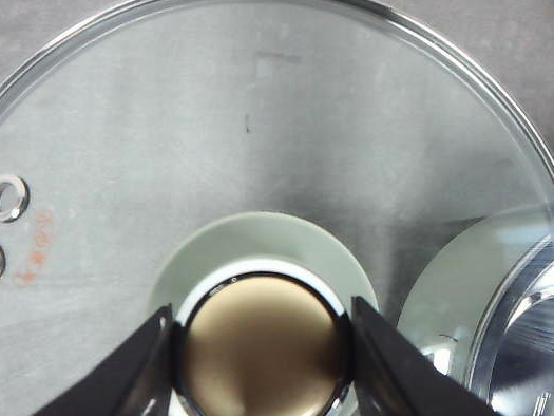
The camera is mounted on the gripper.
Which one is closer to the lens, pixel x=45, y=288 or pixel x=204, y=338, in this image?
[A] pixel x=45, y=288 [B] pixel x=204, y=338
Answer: [B]
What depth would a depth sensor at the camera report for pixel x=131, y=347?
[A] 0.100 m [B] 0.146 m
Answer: [A]
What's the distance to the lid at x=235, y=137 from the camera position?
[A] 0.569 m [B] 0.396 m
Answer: [B]
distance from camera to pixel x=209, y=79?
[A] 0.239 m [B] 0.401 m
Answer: [B]
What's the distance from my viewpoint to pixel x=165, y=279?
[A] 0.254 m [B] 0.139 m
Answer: [B]
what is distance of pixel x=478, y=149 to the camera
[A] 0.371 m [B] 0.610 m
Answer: [A]
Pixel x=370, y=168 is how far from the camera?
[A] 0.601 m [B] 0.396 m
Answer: [B]
